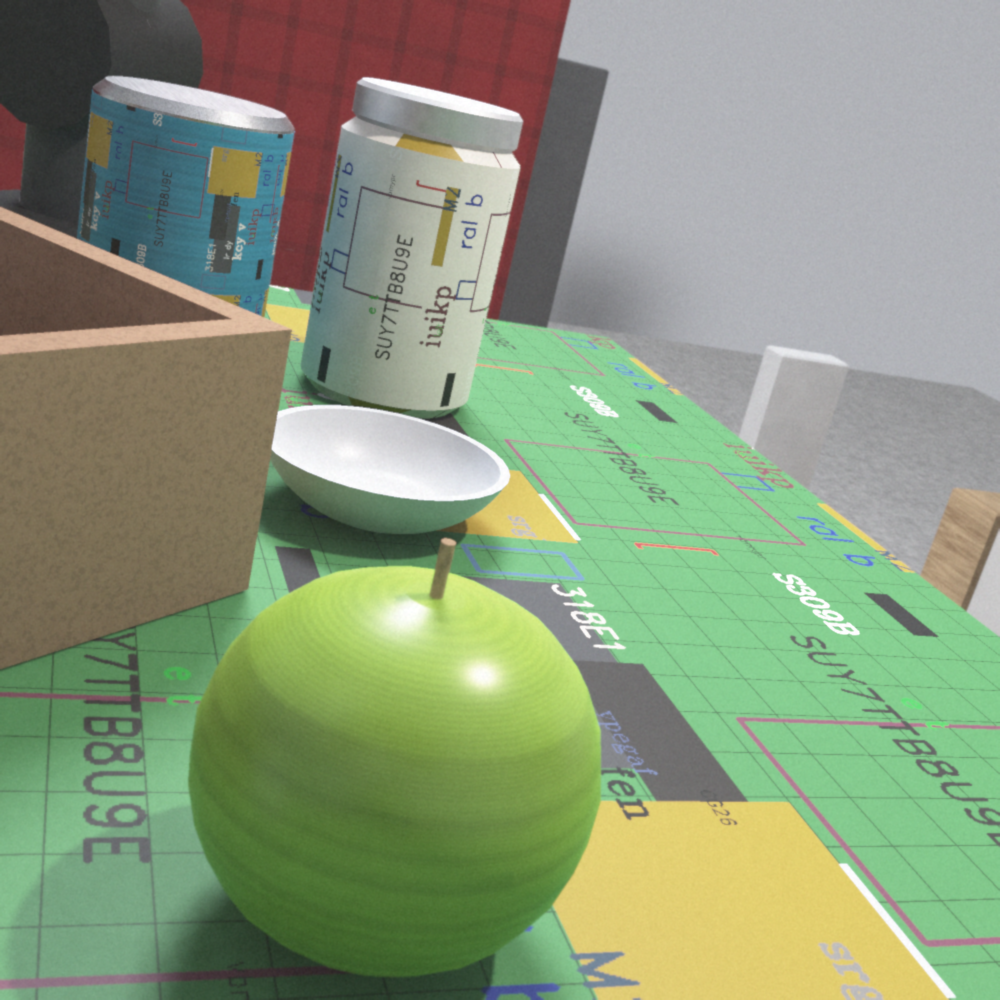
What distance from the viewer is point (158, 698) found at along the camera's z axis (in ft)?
0.927

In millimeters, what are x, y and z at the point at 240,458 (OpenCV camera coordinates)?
(-67, -11, 318)

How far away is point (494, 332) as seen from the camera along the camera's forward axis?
71.0 cm

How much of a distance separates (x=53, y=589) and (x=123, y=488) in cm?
2.8

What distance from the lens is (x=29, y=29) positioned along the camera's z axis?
0.532 meters

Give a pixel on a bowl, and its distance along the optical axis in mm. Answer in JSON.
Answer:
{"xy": [384, 466], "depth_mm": 441}

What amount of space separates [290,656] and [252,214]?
29.4 centimetres

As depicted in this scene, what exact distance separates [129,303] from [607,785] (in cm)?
17.9

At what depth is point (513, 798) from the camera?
0.623 feet

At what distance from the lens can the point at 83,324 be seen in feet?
1.129

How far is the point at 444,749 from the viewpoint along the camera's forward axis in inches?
7.34

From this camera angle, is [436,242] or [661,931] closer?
[661,931]

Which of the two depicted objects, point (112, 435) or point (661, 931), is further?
point (112, 435)

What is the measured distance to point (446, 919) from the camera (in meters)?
0.190

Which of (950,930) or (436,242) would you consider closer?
(950,930)

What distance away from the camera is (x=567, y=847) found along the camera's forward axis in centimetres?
20.0

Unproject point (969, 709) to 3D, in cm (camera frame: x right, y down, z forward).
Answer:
(14.3, 6.4, 37.6)

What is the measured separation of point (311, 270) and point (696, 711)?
67.3cm
